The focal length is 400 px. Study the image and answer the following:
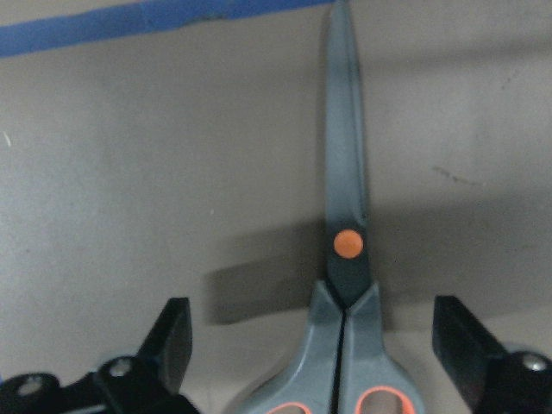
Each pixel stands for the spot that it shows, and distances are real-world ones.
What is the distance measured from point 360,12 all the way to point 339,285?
96 mm

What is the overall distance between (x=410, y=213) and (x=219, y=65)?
8.7 cm

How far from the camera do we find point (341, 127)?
5.62 inches

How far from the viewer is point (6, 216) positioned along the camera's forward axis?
0.500 feet

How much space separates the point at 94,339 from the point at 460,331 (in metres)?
0.136

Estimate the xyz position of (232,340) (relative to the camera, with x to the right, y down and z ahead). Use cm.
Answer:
(-2.0, 5.4, 16.1)

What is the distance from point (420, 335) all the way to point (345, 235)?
53 mm

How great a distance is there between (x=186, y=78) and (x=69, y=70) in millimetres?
42

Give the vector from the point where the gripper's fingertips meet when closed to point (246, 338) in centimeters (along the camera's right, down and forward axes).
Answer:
(-2.6, 1.4, 0.2)

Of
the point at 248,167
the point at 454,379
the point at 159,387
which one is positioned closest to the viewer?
the point at 159,387

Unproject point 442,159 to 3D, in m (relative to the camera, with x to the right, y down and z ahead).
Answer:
(0.057, -0.017, 0.146)

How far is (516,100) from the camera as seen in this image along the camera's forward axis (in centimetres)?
14.1

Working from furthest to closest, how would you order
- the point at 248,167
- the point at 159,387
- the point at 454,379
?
the point at 248,167, the point at 454,379, the point at 159,387

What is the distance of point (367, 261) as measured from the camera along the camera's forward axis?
14.8 centimetres

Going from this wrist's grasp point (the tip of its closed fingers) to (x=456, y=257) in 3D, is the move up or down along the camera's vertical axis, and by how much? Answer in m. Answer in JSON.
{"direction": "up", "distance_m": 0.019}

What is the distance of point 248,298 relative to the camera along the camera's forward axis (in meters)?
0.158

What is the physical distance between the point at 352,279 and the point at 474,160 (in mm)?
62

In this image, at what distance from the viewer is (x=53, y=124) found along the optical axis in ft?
0.477

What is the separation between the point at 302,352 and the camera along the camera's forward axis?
0.494ft

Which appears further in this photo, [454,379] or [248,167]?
[248,167]

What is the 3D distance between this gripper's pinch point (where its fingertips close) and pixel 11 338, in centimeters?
12.2

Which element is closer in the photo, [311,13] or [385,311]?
[311,13]

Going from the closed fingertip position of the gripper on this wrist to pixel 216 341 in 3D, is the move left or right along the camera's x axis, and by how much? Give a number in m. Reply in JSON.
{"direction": "left", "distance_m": 0.038}

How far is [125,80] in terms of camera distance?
0.142 meters

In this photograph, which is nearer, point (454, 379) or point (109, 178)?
point (454, 379)

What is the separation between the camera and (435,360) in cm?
16.2

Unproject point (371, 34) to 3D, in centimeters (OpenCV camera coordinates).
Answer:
(3.0, -5.9, 13.8)
